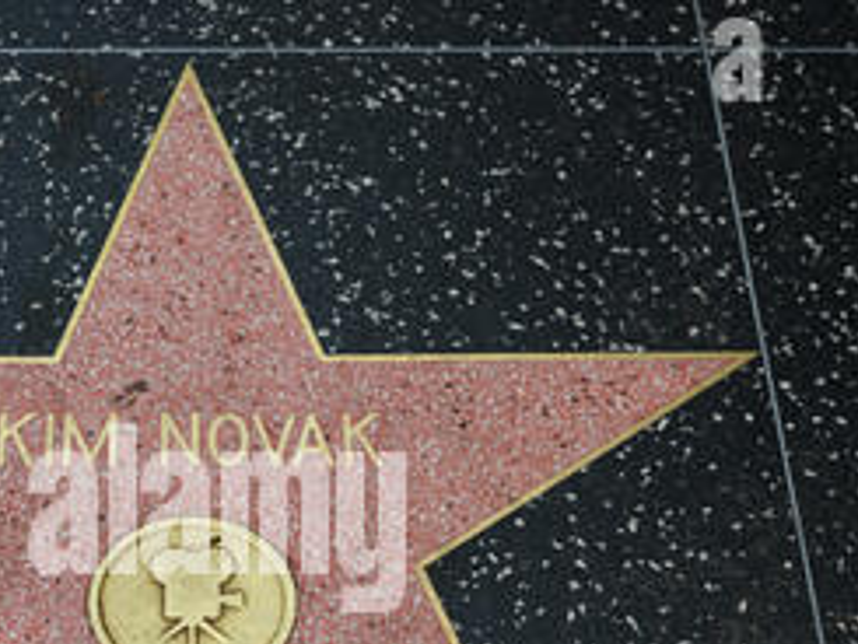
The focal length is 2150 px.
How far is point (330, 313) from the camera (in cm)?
174.2
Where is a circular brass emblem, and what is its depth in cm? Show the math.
Position in the image: (190, 603)
Edges: (89, 603), (292, 603)
Span in pixels = 292 - 89 = 203 px
Real span ≈ 15.3 cm
Distance from the camera = focal length × real span / span in pixels = 2150 × 15.3 / 203 = 162.0 cm
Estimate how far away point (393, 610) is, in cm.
163.0
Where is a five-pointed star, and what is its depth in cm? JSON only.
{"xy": [29, 628], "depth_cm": 161.7}
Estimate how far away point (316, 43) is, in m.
1.879
